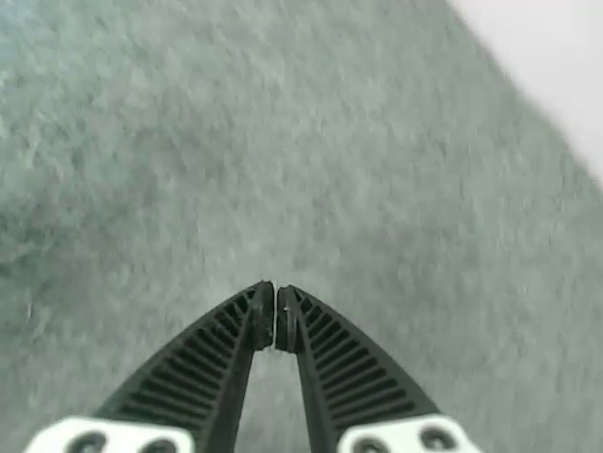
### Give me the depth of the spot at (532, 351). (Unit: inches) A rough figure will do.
Roughly 14 in.

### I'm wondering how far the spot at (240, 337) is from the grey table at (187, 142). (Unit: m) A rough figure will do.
roughly 0.21 m

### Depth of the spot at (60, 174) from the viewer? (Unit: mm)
Roughly 260 mm from the viewpoint.

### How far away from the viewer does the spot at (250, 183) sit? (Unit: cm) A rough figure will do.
It's 30 cm away.

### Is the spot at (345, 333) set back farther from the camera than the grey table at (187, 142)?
Nope

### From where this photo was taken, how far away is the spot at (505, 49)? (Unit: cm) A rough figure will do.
It's about 36 cm away.

